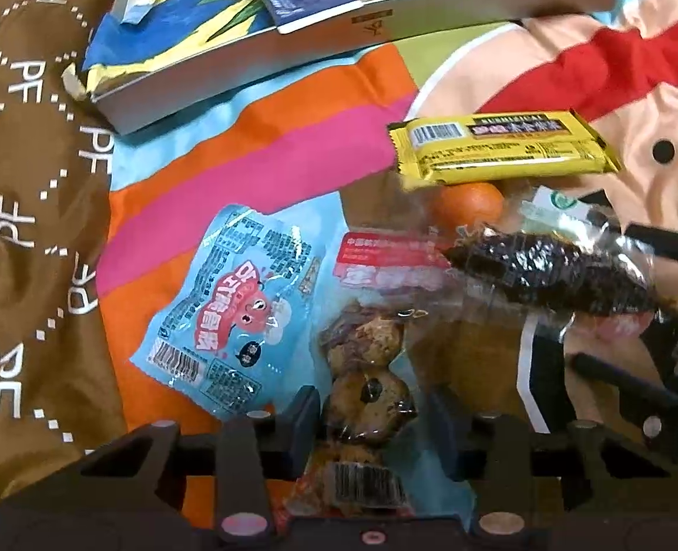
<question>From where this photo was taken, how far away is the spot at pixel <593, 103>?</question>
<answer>21.3 cm.</answer>
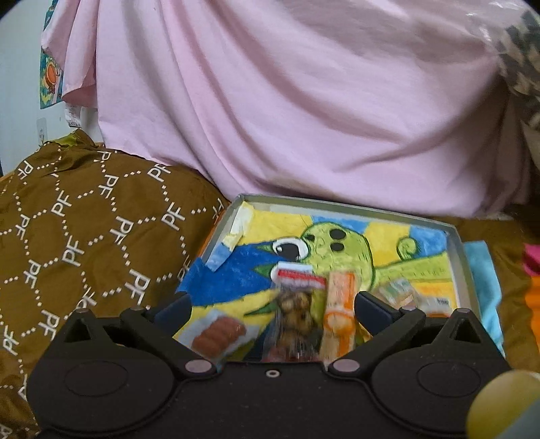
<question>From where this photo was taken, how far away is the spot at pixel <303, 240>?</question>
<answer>36.7 cm.</answer>
